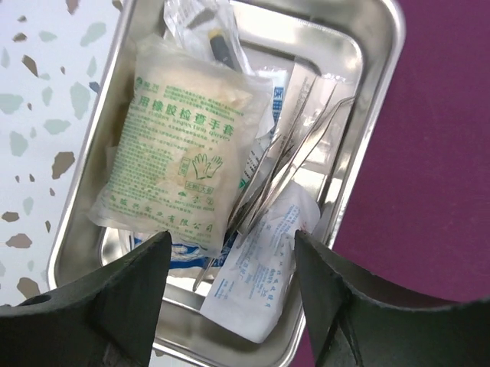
Given the gripper's current pointing direction, how far ahead of the fingertips is the tray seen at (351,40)?
1) 9.9 inches 2) 5.1 inches
2) 5.1 inches

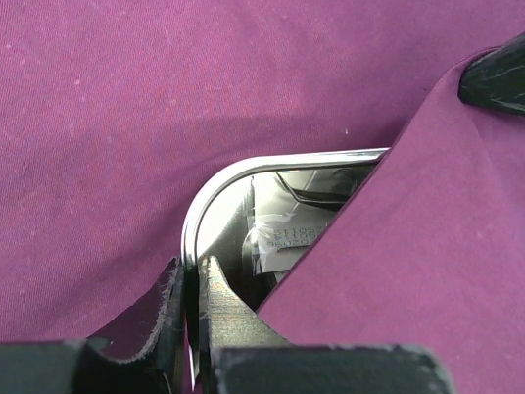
Given the gripper's current pointing direction, how far ahead of the fingertips is the fabric seen at (75,94)?
1) 4.7 inches 2) 2.2 inches
2) 2.2 inches

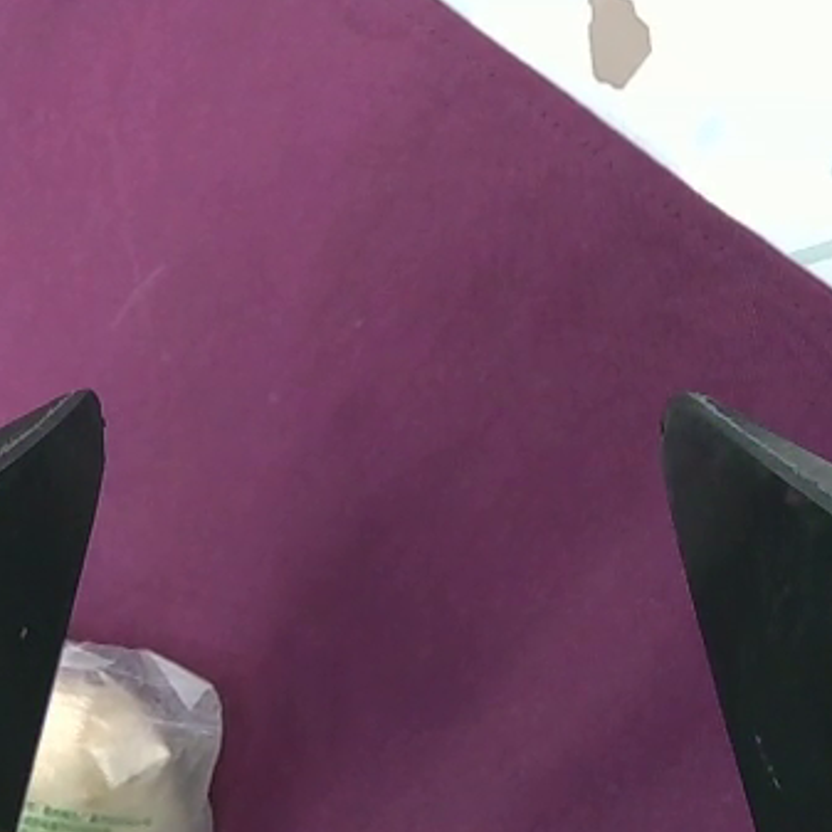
Given the gripper's current pointing direction, how far ahead of the fingertips is the cloth seen at (50,104)?
1) 1.5 inches 2) 2.6 inches 3) 0.8 inches 4) 4.5 inches
4) 4.5 inches

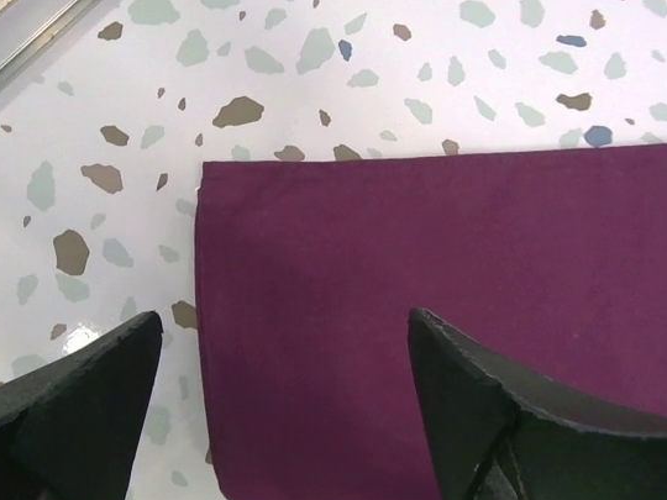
Given the gripper's current pointing direction, how far ahead of the fingertips is the cloth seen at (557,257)?
1) 2.8 inches 2) 7.2 inches 3) 4.5 inches
1) 2.8 inches

